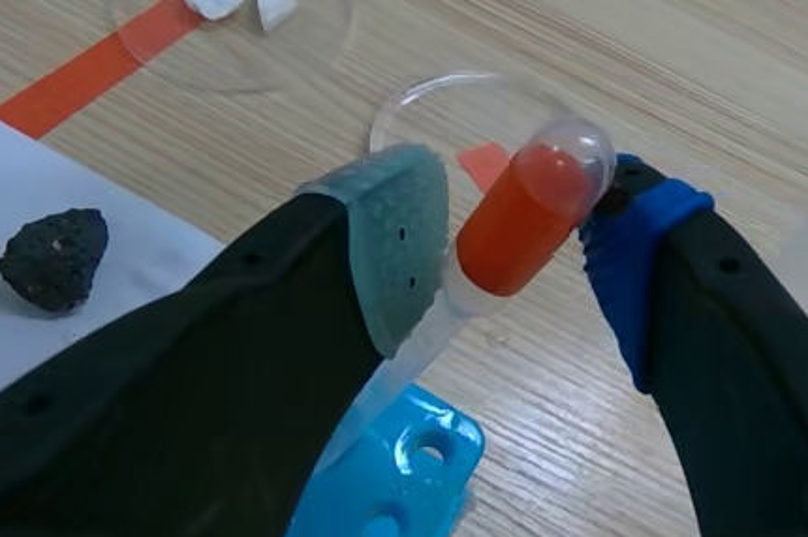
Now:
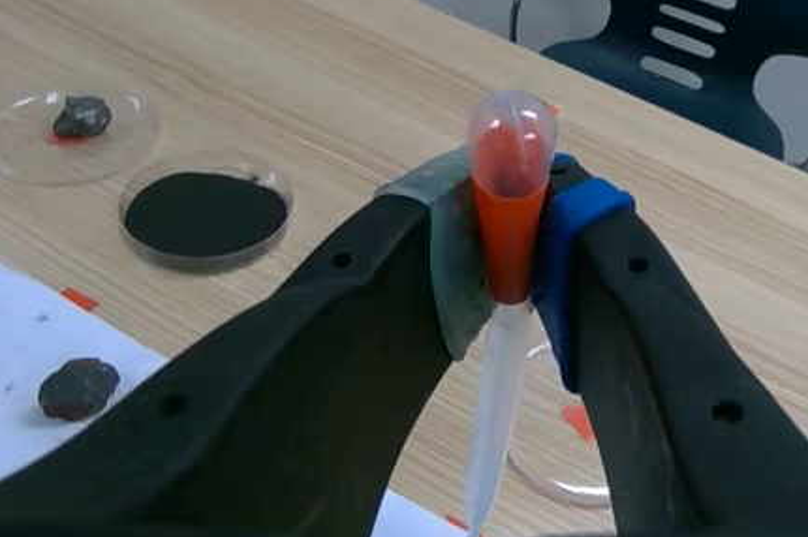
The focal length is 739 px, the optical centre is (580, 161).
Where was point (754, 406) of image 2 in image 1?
on the gripper
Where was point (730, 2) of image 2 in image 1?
out of view
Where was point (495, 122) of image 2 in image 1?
moved
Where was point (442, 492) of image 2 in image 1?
hidden
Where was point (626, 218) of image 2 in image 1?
on the gripper
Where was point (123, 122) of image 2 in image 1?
out of view
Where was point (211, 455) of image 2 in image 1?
on the gripper
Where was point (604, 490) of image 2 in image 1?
hidden
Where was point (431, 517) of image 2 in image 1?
hidden
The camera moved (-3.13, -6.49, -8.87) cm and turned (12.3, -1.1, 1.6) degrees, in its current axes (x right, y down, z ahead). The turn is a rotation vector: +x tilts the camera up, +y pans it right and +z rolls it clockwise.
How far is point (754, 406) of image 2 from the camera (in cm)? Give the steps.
Same point in image 1: it moves with the camera, so can't triangulate
Depth ≈ 6.6 cm
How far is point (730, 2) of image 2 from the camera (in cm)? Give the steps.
Same point in image 1: out of view, so can't triangulate
Depth ≈ 111.8 cm
